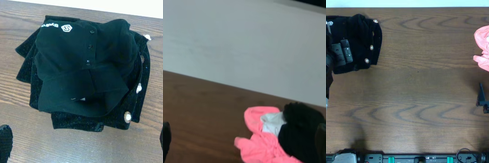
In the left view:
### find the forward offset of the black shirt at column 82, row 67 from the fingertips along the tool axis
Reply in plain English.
Looking down the gripper's axis, the fingertips are behind the black shirt at column 82, row 67 by 24.0 centimeters.

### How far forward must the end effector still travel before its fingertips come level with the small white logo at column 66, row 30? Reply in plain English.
Measured along the approach axis, the fingertips are short of the small white logo at column 66, row 30 by 29.1 centimeters.

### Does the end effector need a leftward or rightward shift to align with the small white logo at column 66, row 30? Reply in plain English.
Aligning the TCP with the small white logo at column 66, row 30 requires a shift to the left.

